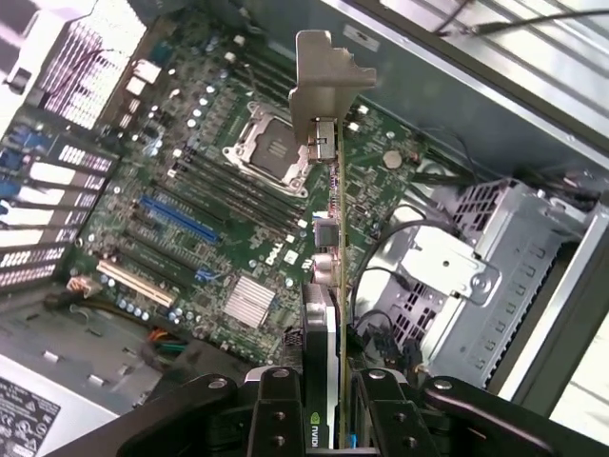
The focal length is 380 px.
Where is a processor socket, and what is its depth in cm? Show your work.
Position in the image: (267, 152)
Opposite edges: (242, 131), (309, 169)
Size in the image = sqrt((309 - 242)^2 + (169 - 131)^2) = 77 px
True size: about 8.2 cm
Depth = focal length * true size / size in the image = 380 * 8.2 / 77 = 40.5 cm
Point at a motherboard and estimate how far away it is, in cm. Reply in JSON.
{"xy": [197, 237], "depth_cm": 40.5}
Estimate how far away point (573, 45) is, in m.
0.44
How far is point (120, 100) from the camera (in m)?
0.38
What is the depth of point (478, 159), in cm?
39.7
